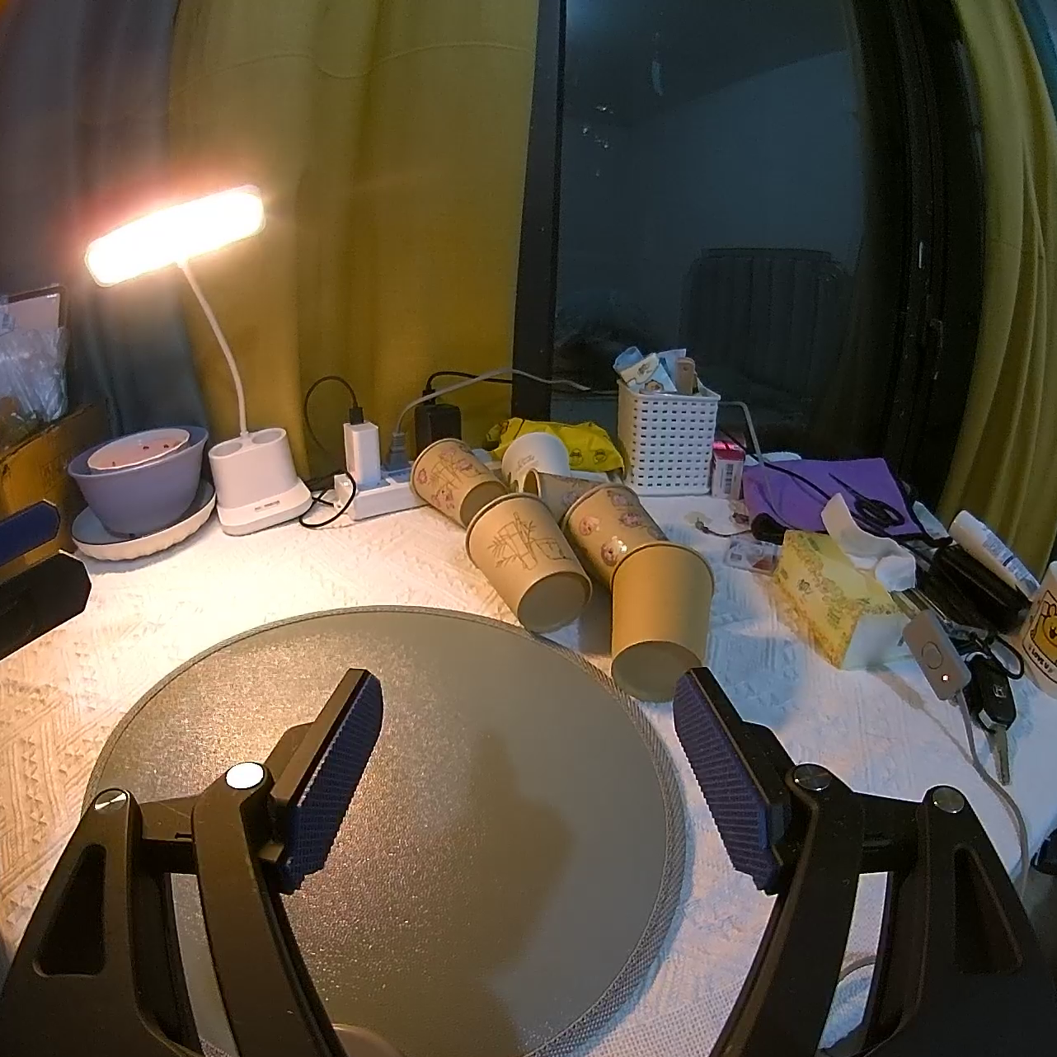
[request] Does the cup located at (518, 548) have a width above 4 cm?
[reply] Yes.
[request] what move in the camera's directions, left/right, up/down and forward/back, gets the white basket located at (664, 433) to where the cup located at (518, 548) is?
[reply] Left: 15.5 cm, down: 12.2 cm, back: 19.3 cm.
